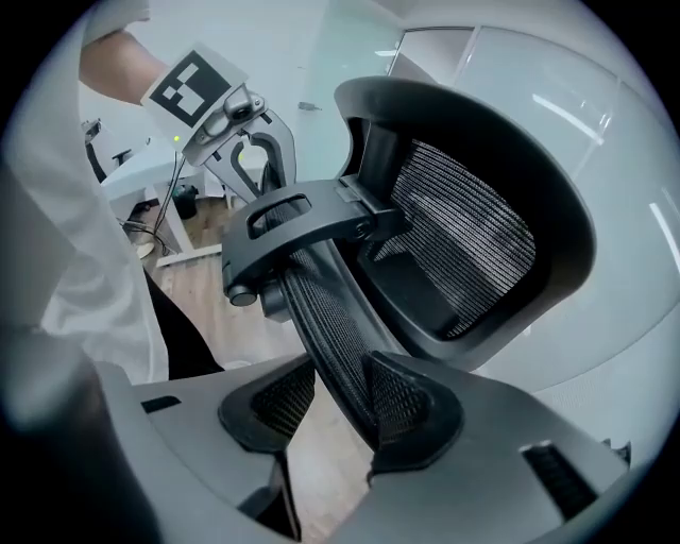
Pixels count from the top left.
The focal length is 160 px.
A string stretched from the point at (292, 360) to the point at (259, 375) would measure 2.8 cm.
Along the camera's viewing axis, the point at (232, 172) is 14.6 cm out.
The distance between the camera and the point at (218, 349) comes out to 67.1 cm.
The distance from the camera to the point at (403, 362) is 7.3 cm.
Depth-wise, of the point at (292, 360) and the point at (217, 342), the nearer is the point at (292, 360).
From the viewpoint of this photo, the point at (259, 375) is 6.3 cm away.
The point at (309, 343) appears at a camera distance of 10.2 cm.
